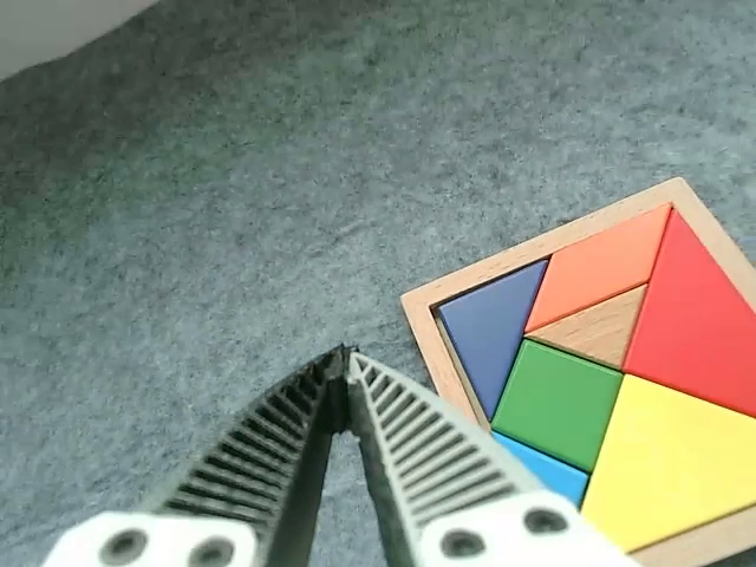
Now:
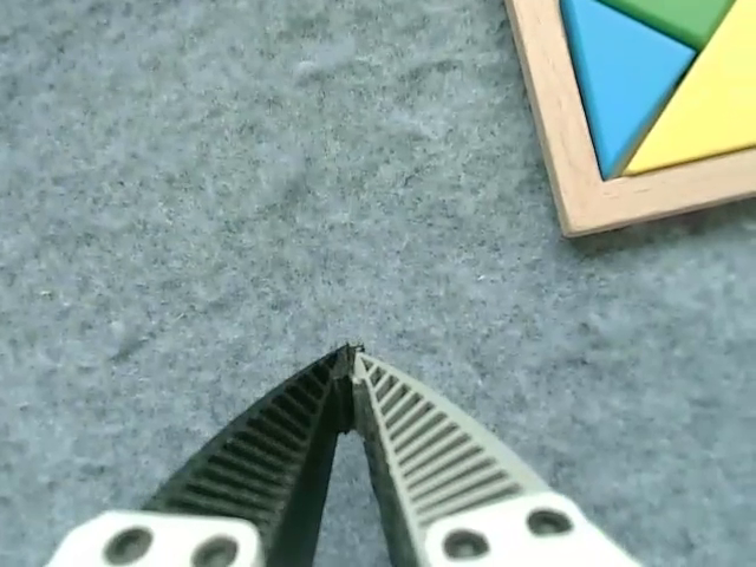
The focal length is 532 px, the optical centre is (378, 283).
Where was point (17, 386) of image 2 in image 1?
out of view
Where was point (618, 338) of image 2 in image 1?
out of view
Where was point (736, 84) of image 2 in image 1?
[617, 496]
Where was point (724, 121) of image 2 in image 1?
[616, 524]
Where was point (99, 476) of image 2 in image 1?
out of view
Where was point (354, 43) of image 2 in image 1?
[354, 469]
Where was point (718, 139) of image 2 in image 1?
[616, 539]
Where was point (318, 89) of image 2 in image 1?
[331, 506]
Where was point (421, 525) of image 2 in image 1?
on the gripper
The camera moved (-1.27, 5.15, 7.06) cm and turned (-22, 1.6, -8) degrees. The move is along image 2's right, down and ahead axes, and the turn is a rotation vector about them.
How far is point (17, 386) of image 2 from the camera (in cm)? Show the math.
In image 1: out of view, so can't triangulate
Estimated depth ≈ 15.4 cm
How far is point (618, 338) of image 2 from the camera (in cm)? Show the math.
In image 1: out of view, so can't triangulate
Estimated depth ≈ 12.7 cm
